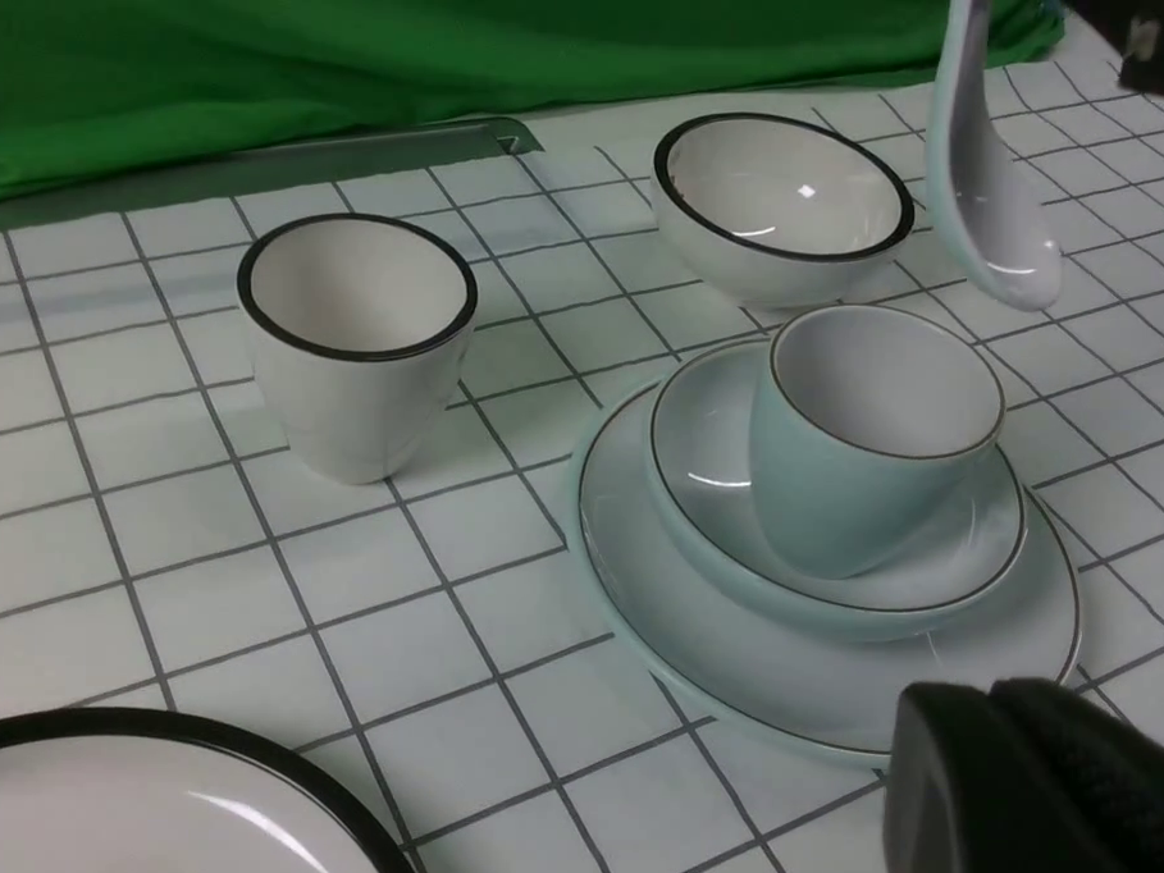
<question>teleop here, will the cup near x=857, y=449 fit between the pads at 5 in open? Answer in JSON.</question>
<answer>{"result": true}</answer>
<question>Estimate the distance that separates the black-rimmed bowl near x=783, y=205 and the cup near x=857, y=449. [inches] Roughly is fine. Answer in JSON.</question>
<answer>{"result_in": 9}</answer>
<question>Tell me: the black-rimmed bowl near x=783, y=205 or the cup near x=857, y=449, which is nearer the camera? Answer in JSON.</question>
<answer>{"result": "cup"}</answer>
